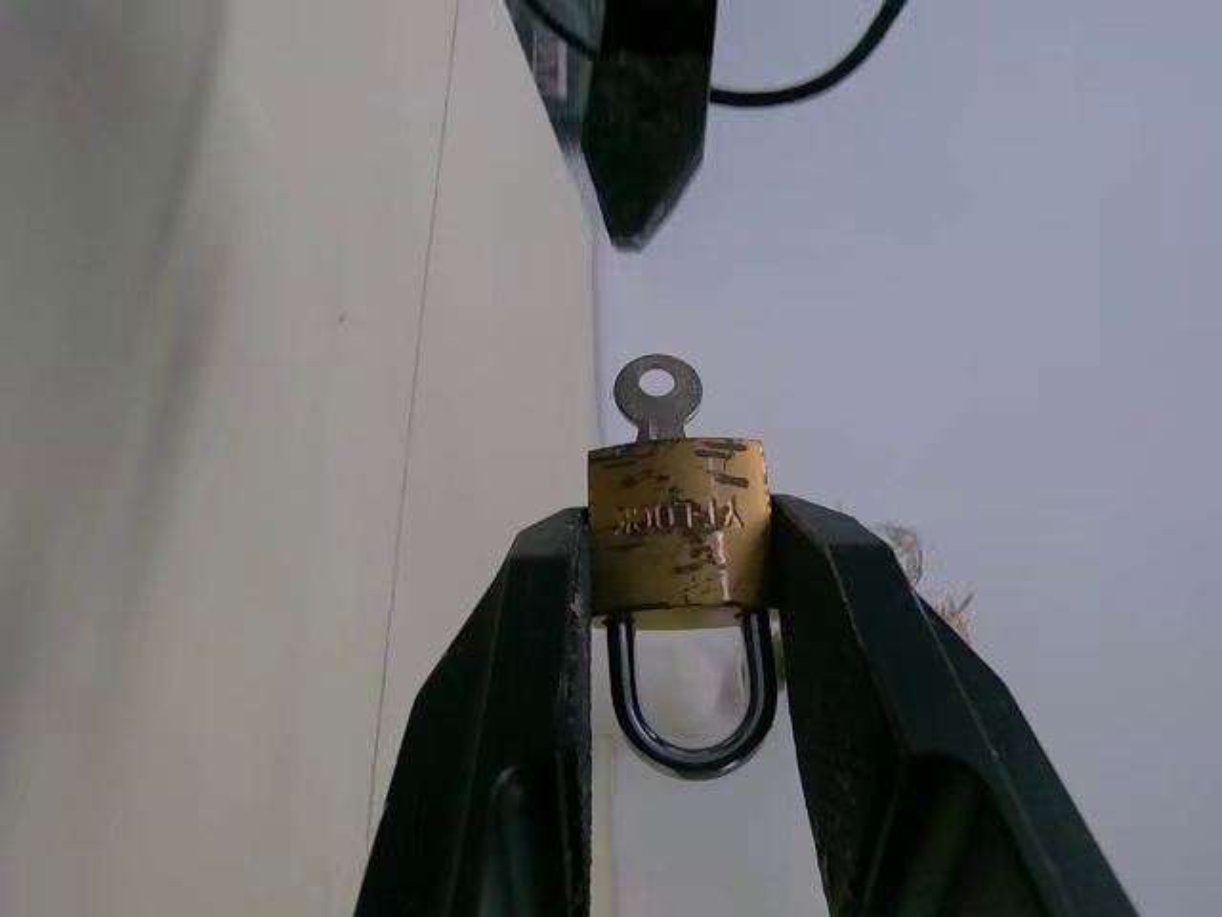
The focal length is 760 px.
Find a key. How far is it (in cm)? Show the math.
Position in the image: (659, 396)
Edges: (616, 401), (701, 392)
Size in the image = √((701 - 616)² + (401 - 392)²) = 85 px
True size ≈ 1.3 cm
Distance from the camera = focal length · true size / size in the image = 760 · 1.3 / 85 = 11.6 cm
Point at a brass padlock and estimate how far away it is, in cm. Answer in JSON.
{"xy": [678, 528], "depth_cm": 9.4}
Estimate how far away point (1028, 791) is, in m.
0.06
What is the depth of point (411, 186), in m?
0.41
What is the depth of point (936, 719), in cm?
6.1
